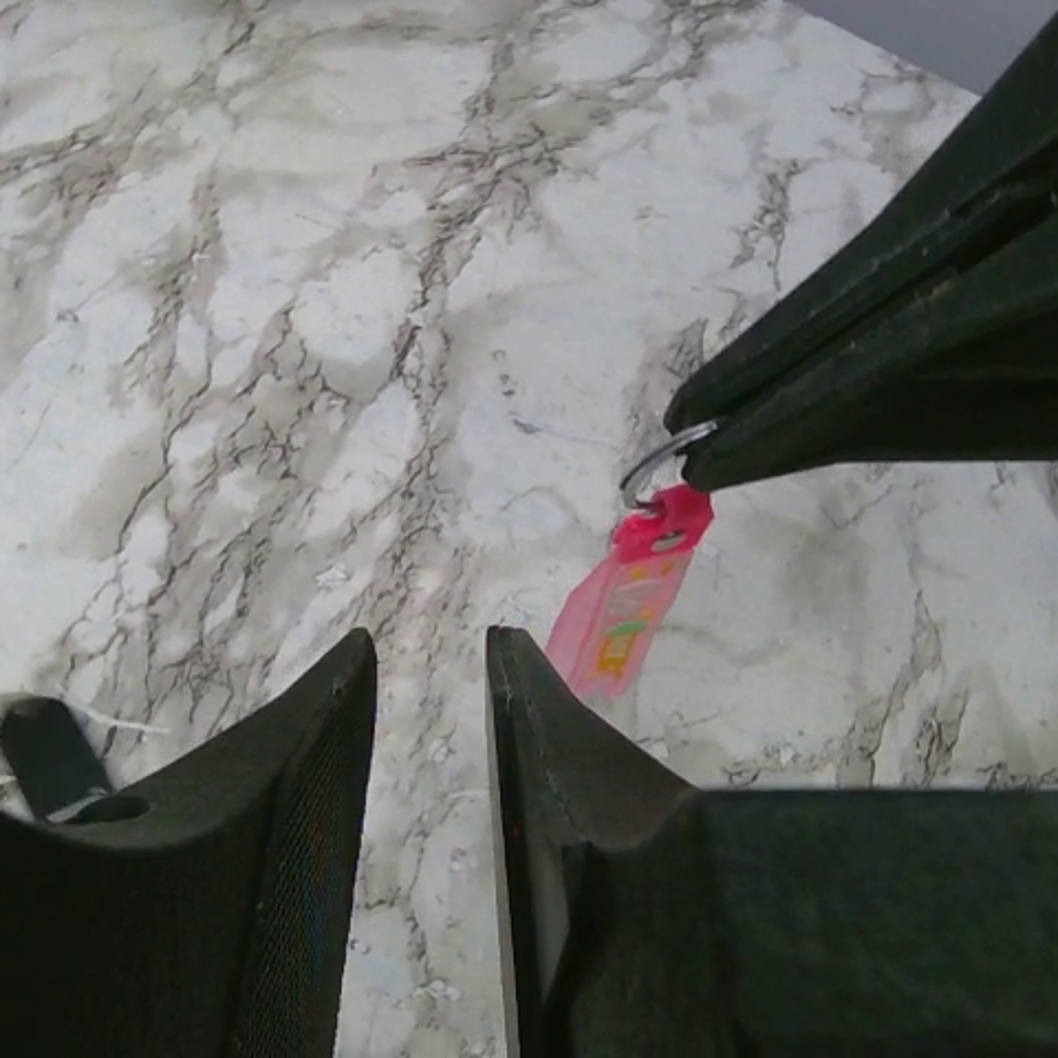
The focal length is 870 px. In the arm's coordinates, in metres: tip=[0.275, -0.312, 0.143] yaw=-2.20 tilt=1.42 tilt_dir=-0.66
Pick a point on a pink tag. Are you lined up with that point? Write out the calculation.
Pink tag: pixel (629, 583)
Going straight down, the gripper lands at: (372, 822)
Error right in the image ≈ 0.042 m
Error up in the image ≈ 0.023 m
Image right, in the arm's axes = (cos(yaw), sin(yaw)) = (cos(-2.20), sin(-2.20)) = (-0.589, -0.808)
Image up, in the arm's axes = (-sin(yaw), cos(yaw)) = (0.808, -0.589)
Move = error right × image right + error up × image up = 0.042 × (-0.589, -0.808) + 0.023 × (0.808, -0.589) = (-0.006, -0.047) m
Target = tip + move = (0.275, -0.312) + (-0.006, -0.047) = (0.269, -0.359) m
Distance to move = √((-0.006)² + (-0.047)²) = 0.047 m
Lined up (within 0.02 m)? 0.047 ≥ 0.02, so no
